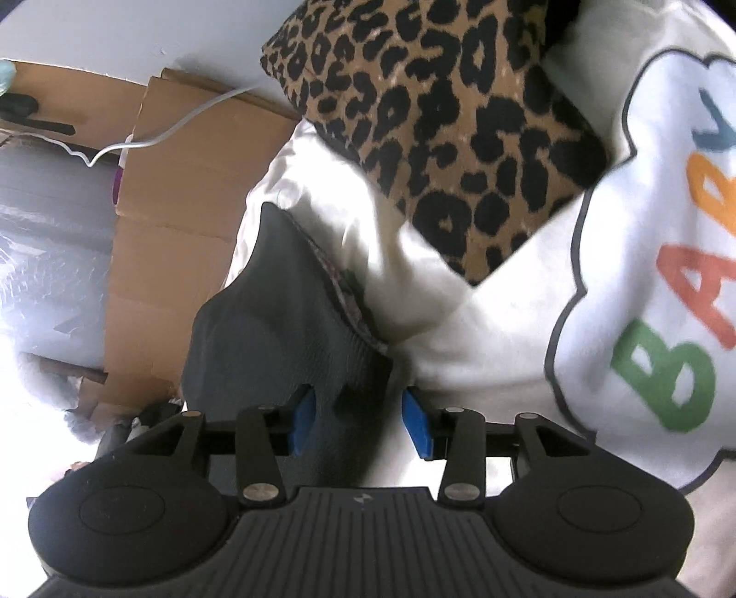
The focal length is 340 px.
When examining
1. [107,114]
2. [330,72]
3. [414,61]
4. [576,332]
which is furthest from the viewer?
[107,114]

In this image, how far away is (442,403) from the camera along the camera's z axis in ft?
0.493

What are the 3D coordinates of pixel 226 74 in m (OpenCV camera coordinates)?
(-0.169, -0.293, 0.320)

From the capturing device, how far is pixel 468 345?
145 mm

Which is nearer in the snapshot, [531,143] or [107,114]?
[531,143]

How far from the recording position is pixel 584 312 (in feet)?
0.343

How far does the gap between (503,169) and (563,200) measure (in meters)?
0.028

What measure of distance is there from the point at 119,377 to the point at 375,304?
849mm

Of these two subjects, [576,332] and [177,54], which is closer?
[576,332]

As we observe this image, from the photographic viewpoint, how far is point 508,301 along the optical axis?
0.439ft

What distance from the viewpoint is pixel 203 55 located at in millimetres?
291

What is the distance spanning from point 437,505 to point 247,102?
45.3cm

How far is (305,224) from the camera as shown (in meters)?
0.299

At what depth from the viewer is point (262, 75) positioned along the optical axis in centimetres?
33.5

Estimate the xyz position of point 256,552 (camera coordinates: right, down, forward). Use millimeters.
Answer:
(-16, 37, 40)

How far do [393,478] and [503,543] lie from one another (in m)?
0.128

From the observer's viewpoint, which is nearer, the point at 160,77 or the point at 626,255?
the point at 626,255

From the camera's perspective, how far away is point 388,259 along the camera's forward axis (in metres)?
0.188

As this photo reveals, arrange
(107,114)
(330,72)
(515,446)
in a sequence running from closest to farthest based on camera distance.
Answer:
1. (515,446)
2. (330,72)
3. (107,114)

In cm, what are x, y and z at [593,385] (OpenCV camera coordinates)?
(8.3, 2.7, 9.9)

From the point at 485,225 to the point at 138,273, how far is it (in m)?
0.592

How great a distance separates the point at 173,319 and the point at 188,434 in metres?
0.653

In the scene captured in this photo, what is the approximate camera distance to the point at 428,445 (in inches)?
3.58
